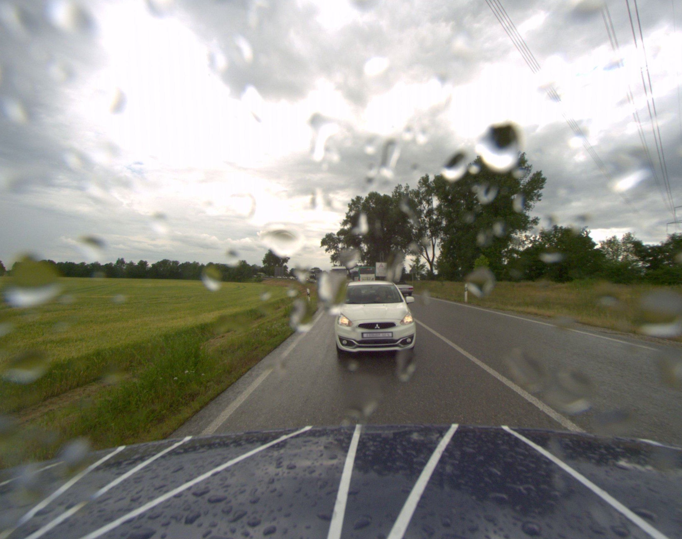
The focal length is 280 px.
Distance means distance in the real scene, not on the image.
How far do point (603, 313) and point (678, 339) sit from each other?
399 cm

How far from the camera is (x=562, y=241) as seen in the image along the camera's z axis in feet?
163

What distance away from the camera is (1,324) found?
46.8 ft

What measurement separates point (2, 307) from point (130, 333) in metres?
19.7

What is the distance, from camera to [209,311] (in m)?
19.7

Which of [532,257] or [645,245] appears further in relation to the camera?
[532,257]

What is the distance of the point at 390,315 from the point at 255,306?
16.3m

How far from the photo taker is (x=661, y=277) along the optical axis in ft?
95.8

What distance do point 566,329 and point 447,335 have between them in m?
3.75

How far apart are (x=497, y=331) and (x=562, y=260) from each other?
166 feet

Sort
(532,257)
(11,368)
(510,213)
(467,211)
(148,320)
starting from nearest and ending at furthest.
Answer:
1. (11,368)
2. (148,320)
3. (532,257)
4. (510,213)
5. (467,211)

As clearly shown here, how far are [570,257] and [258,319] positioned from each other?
57.5 m

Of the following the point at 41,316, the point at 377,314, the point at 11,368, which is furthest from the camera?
the point at 41,316

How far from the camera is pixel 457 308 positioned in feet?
45.5

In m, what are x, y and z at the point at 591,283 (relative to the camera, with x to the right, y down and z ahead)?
(24.79, 1.44, 26.34)

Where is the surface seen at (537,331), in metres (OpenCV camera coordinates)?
(5.74, 1.81, 7.80)

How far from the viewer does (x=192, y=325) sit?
12.5 meters

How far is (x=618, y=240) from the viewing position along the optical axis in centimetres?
3928

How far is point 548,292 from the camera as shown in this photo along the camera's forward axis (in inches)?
1020

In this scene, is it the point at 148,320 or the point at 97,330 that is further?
the point at 148,320

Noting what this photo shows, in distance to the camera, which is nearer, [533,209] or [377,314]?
[377,314]

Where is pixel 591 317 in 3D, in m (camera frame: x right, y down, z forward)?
(8.66, 1.66, 9.16)

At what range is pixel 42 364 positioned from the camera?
719 cm
